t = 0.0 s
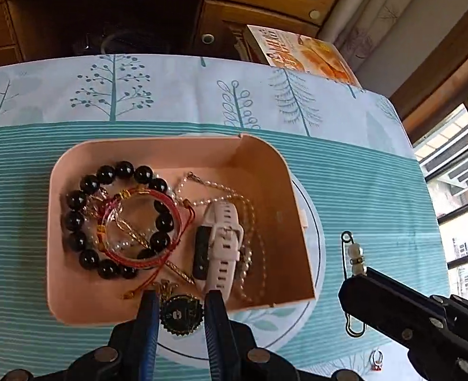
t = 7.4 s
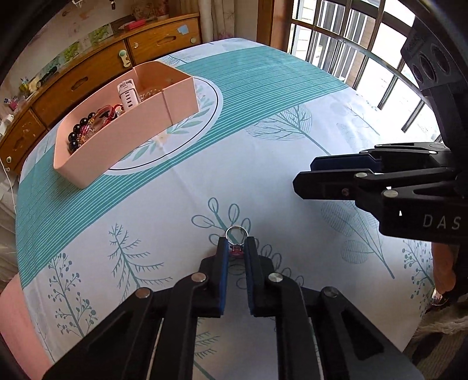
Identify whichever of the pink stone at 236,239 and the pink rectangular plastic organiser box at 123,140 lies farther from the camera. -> The pink rectangular plastic organiser box.
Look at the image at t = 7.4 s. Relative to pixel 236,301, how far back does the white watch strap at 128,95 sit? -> 0.030 m.
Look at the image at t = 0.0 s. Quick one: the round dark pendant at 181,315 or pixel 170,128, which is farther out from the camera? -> Pixel 170,128.
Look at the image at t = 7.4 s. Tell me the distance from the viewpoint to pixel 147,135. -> 0.173 m.
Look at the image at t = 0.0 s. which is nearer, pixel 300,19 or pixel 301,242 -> Pixel 301,242.
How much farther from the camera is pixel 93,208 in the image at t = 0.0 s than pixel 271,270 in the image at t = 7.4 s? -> 0.114 m.
